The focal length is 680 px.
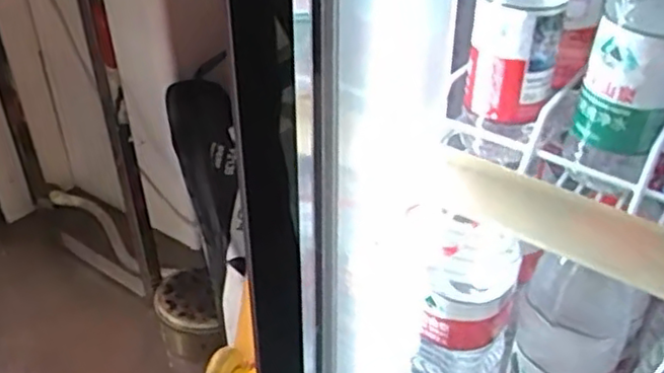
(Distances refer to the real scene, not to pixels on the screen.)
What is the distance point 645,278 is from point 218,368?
0.503 meters

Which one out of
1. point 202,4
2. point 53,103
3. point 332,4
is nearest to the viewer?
point 332,4

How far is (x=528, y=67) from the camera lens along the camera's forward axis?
1.584 ft

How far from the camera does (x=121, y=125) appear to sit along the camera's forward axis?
92.4cm

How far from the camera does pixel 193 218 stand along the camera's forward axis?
110.9 centimetres

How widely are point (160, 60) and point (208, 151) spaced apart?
0.149 meters

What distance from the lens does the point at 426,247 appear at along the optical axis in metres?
0.624

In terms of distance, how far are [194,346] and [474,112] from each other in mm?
644

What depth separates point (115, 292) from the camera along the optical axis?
3.721ft

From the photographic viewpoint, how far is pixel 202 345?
99.0 centimetres

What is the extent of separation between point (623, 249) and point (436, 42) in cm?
22.4

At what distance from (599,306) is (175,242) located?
2.578ft

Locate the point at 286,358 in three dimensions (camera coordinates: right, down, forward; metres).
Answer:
(-0.035, 0.131, 0.525)

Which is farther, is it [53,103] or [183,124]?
[53,103]

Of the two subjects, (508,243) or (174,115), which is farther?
(174,115)

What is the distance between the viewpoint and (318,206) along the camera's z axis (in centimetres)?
47.6

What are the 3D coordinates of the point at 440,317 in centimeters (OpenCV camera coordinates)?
(9.1, 11.1, 58.2)

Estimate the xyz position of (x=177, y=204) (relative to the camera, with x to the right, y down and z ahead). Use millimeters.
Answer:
(-245, 28, 1085)

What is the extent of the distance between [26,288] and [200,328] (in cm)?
39.9

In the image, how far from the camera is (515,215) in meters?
0.466

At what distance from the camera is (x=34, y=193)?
1.128 meters

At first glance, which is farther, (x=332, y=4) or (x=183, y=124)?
(x=183, y=124)

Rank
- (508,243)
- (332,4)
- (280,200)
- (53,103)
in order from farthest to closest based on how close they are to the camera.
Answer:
1. (53,103)
2. (508,243)
3. (280,200)
4. (332,4)
